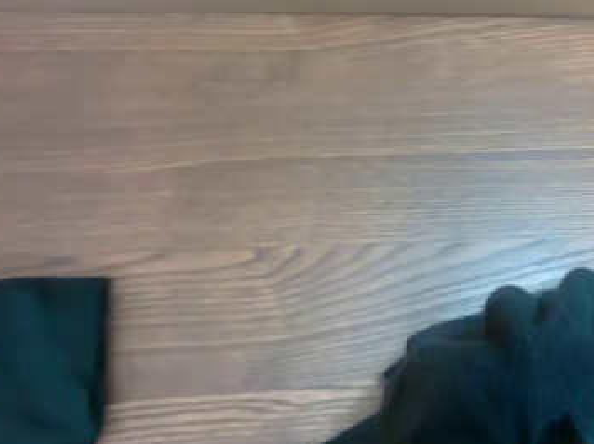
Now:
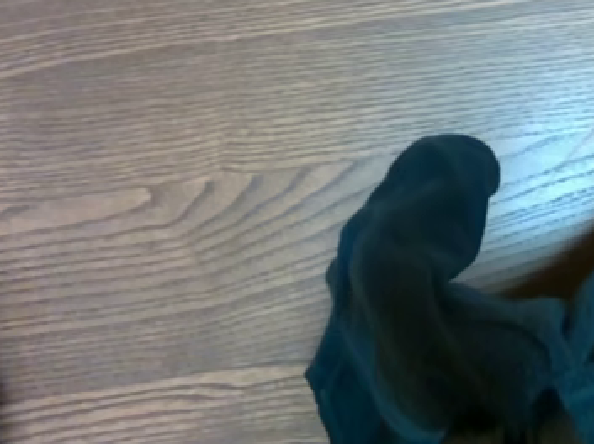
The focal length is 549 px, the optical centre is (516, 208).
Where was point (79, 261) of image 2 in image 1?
[194, 297]
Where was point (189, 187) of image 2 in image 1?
[284, 251]
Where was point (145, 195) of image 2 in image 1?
[250, 254]
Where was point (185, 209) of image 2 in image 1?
[279, 266]
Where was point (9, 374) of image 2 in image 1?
[122, 379]
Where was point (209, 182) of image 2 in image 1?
[299, 249]
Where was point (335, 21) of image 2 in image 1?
[401, 151]
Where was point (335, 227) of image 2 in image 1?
[384, 289]
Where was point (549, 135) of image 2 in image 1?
[539, 238]
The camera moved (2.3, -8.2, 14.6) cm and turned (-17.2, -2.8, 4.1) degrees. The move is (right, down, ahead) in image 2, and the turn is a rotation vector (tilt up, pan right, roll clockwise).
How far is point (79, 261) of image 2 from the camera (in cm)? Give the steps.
Match in image 1: (194, 297)
Lens distortion: too large to triangulate
Depth ≈ 34.5 cm
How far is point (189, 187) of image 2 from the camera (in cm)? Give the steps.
Match in image 1: (284, 251)
Lens distortion: small
Without the rotation = (284, 251) rotated by (17.2, 2.8, -4.1) degrees = (309, 101)
Parallax in x = 309 - 189 = 120 px
Pixels from centre = 309 - 516 = -207 px
Depth = (focal length × move right - pixels from centre × move ahead) / parallax = (549 × 2.3 - (-207) × 14.6) / 120 = (1262.7 - (-3022.2)) / 120 = 4284.9 / 120 = 35.7 cm
